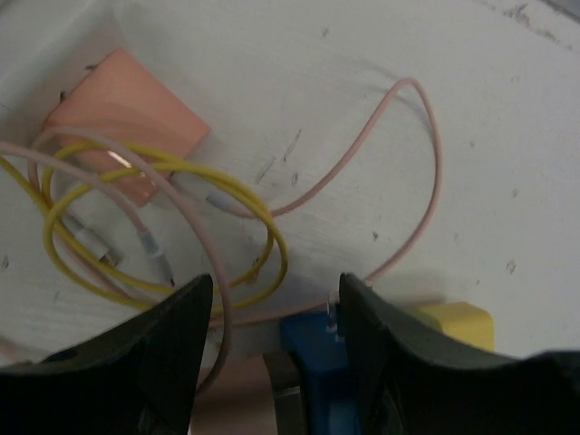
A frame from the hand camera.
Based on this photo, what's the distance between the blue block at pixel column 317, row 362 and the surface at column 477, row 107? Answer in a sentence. I'd say 0.171m.
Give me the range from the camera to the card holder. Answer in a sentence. I'd need a view that shows the card holder, and this one doesn't.
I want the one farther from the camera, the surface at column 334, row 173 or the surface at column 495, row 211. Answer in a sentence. It would be the surface at column 495, row 211.
